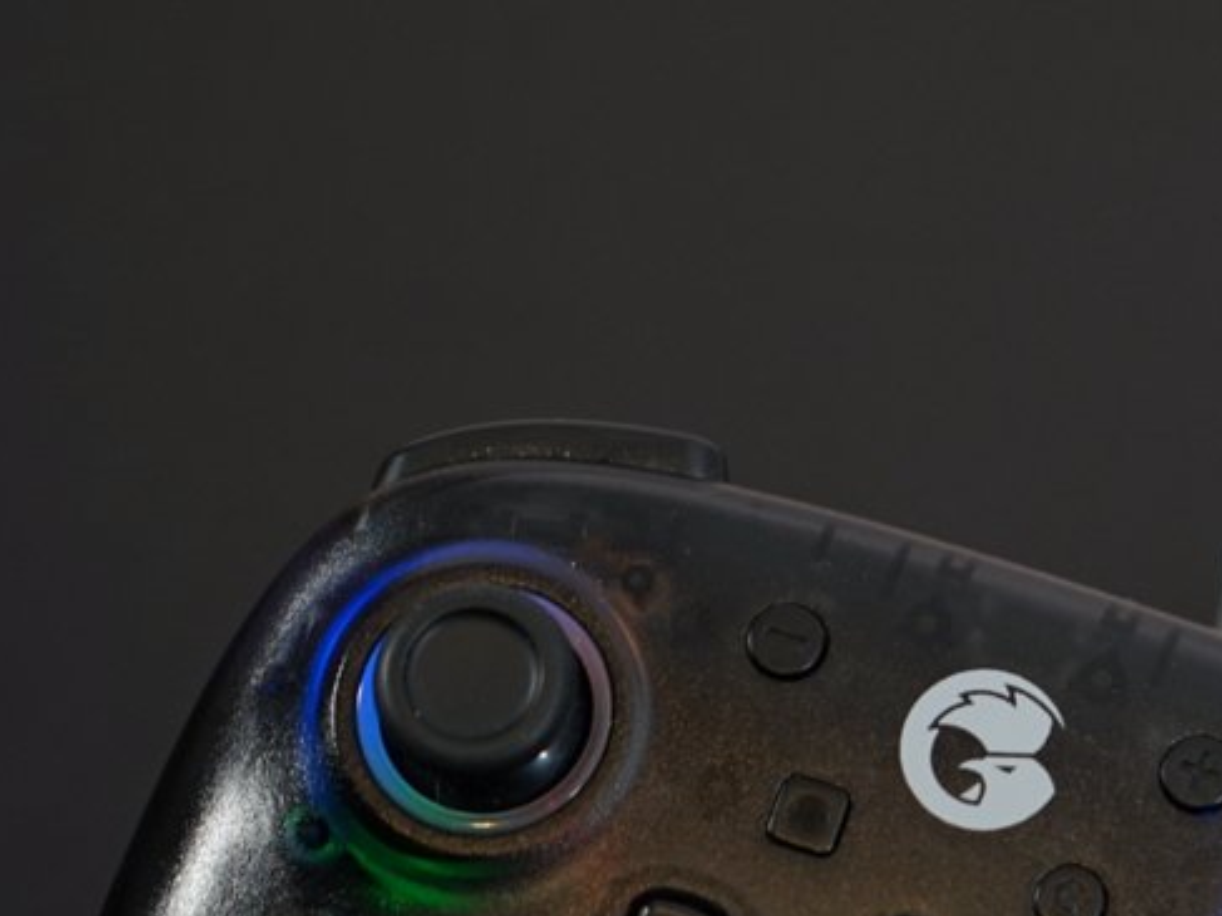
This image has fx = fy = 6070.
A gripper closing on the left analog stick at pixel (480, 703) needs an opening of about 1.9 cm.
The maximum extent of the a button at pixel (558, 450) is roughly 3.0 cm.
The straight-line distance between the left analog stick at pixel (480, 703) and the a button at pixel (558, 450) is 3.6 cm.
